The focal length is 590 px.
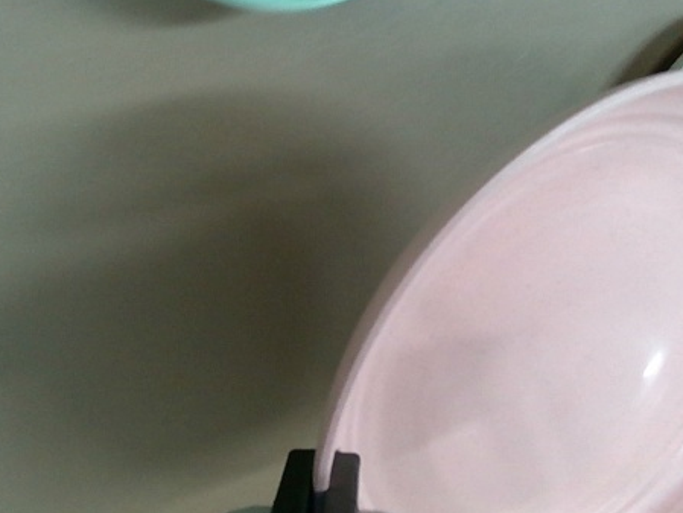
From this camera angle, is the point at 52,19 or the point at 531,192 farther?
the point at 52,19

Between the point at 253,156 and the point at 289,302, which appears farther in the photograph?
the point at 289,302

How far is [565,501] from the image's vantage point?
221 millimetres

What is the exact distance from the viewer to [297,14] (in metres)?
0.252

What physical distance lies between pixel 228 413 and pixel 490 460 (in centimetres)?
15.2

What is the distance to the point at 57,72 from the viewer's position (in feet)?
0.738

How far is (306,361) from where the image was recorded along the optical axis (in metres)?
0.314

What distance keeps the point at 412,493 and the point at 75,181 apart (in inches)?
6.95

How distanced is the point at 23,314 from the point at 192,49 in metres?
0.131

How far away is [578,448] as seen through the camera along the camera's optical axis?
0.712 feet

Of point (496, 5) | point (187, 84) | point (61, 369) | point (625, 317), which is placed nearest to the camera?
point (625, 317)

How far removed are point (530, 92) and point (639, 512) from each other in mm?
207

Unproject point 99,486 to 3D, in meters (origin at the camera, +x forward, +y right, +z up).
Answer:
(0.292, -0.121, -0.115)

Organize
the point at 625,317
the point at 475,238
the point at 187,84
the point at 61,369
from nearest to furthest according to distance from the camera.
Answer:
the point at 475,238, the point at 625,317, the point at 187,84, the point at 61,369

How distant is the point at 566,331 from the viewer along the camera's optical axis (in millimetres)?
198

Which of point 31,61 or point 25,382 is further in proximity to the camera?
point 25,382

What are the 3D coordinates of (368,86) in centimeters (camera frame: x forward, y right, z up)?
(27.4, 1.3, 7.8)

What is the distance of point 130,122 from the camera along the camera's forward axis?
0.241m

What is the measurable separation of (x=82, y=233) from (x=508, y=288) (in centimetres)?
17.4

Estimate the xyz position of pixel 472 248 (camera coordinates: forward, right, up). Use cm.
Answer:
(16.5, 3.7, 0.2)

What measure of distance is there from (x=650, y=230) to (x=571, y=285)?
32mm

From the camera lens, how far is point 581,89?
322mm

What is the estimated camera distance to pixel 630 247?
19.2 cm
